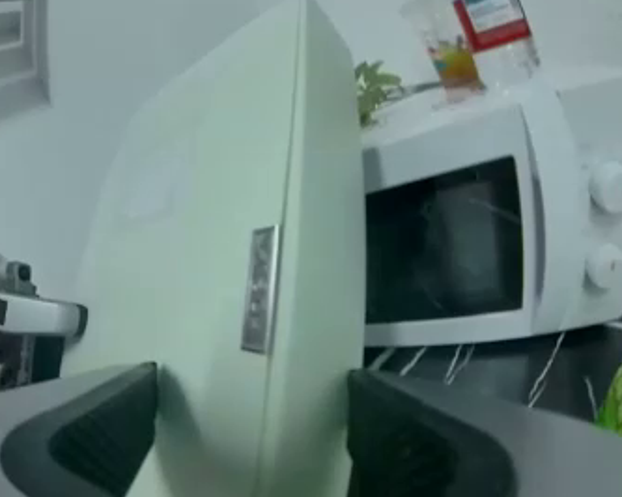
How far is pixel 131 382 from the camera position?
0.228 feet

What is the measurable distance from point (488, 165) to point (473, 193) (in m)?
0.027

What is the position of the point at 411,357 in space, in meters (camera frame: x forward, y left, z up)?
(0.355, -0.131, -0.139)

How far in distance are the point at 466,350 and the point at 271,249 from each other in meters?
0.345

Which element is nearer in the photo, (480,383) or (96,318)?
(96,318)

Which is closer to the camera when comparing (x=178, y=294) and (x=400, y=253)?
(x=178, y=294)

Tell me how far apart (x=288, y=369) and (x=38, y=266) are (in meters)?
1.222

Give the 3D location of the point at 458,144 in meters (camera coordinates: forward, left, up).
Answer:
(0.211, -0.119, 0.079)

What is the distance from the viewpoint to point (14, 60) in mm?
630

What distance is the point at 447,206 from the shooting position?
0.245 meters

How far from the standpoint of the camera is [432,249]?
0.273 metres

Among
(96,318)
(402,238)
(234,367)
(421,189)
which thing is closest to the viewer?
(234,367)

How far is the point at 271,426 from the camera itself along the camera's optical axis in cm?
6.7

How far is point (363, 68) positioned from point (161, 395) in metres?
0.366

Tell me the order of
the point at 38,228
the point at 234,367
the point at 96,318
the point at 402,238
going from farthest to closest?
the point at 38,228, the point at 402,238, the point at 96,318, the point at 234,367

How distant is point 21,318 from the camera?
0.145 meters

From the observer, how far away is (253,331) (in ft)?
0.253

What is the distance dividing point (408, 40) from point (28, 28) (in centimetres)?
143.5

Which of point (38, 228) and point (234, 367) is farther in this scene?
point (38, 228)

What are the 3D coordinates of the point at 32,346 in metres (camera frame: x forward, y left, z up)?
(0.175, 0.247, -0.099)

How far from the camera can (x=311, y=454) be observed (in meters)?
0.076

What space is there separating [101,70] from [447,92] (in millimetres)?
955

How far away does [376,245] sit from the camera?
28.8 cm
